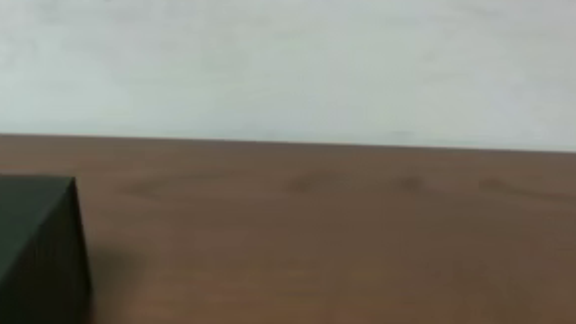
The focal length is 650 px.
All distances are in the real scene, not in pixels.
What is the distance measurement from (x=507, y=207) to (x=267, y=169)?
204mm

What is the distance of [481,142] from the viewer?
631 mm

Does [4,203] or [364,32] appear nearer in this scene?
[4,203]

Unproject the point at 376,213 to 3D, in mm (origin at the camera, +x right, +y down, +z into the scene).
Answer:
(69, 41, 503)

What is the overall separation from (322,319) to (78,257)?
0.15m

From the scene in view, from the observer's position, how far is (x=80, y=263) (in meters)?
0.37

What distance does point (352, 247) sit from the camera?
459 millimetres

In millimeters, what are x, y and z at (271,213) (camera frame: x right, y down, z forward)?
(-13, 41, 499)

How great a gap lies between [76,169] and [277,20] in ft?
0.72

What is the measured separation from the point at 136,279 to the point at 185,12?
27.2cm

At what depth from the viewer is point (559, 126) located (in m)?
0.62

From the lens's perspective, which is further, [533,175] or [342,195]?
[533,175]

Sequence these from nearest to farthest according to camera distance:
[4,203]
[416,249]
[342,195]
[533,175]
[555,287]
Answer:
[4,203] → [555,287] → [416,249] → [342,195] → [533,175]

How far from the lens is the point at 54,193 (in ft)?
1.13

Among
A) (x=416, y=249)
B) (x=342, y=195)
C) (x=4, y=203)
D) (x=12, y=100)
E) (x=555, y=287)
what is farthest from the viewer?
(x=12, y=100)

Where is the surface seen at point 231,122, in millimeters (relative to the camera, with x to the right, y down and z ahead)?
(-55, -37, 631)

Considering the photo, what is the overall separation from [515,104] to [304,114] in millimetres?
198

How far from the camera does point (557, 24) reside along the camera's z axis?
58.4cm

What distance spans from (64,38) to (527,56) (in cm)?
42.2

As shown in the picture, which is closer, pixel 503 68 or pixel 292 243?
pixel 292 243

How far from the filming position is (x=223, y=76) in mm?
613

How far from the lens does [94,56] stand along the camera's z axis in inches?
23.95

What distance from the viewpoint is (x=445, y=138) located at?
0.63 meters
